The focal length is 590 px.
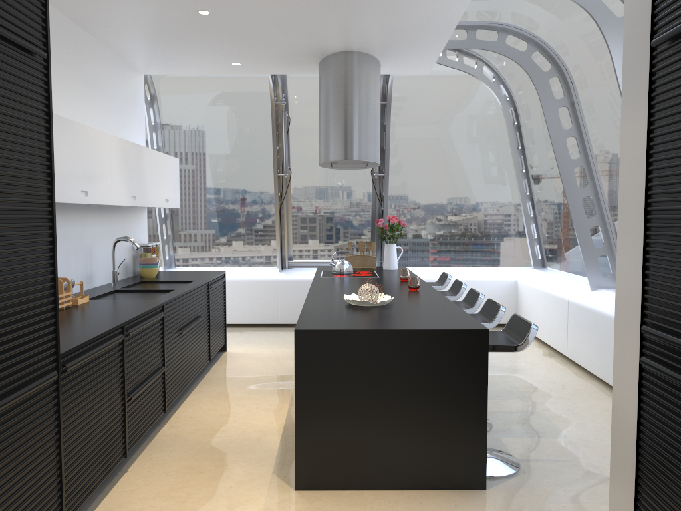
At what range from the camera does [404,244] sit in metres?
7.95

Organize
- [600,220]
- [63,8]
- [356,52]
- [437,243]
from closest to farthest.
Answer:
1. [63,8]
2. [356,52]
3. [600,220]
4. [437,243]

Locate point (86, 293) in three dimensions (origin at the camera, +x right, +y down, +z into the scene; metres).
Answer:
(-1.92, 0.29, 4.44)

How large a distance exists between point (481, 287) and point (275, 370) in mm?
3253

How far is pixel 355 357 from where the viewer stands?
3.05m

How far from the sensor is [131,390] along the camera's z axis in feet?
11.2

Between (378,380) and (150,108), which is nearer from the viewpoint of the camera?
(378,380)

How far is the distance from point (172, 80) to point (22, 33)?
507 centimetres

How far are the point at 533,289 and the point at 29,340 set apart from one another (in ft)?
18.9

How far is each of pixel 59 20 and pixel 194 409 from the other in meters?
2.98

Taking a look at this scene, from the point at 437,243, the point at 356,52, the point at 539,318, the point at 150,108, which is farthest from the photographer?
the point at 437,243

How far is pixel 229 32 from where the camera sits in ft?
15.4

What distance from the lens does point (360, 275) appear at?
575cm

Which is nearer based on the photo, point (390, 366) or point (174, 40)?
point (390, 366)

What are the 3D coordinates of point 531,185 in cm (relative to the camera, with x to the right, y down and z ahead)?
(245, -89, 759)

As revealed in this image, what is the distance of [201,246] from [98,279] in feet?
10.1

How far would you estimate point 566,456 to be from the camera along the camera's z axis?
11.6 feet

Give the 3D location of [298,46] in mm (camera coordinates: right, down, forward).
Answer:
(-365, -1805, 5091)

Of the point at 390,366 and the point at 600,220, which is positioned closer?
the point at 390,366

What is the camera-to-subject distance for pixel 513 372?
5424 mm

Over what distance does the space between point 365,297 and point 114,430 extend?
1686mm

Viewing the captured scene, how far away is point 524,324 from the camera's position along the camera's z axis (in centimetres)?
332

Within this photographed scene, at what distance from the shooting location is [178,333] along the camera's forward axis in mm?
4391
